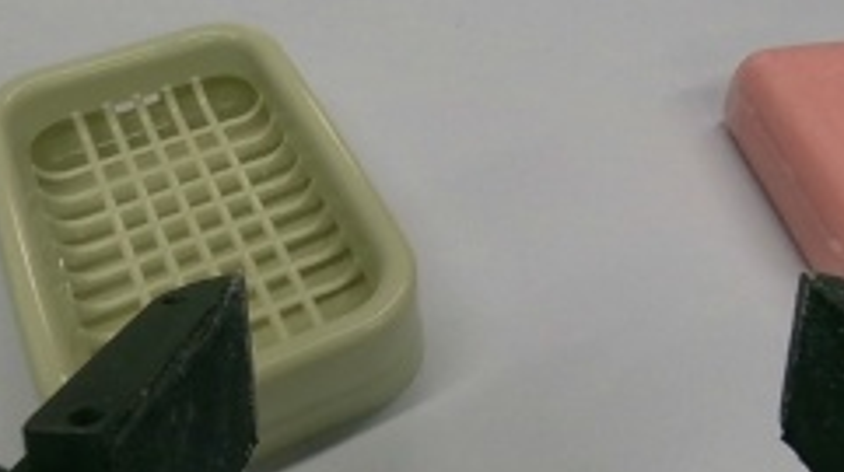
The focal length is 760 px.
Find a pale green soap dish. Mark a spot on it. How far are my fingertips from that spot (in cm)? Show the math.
Where the fingertips would meet: at (506, 327), depth ≈ 11.4 cm
Pale green soap dish: at (176, 176), depth ≈ 21.2 cm
Ahead = object depth − fingertip depth = 21.2 − 11.4 = 9.8 cm
Right of the fingertips ≈ -8.4 cm
Down from the fingertips ≈ -3.6 cm
Distance = √(ahead² + right² + down²) = √(9.8² + (-8.4)² + (-3.6)²) = 13.4 cm
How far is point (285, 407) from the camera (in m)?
0.167
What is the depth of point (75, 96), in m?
0.213
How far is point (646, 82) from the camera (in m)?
0.265
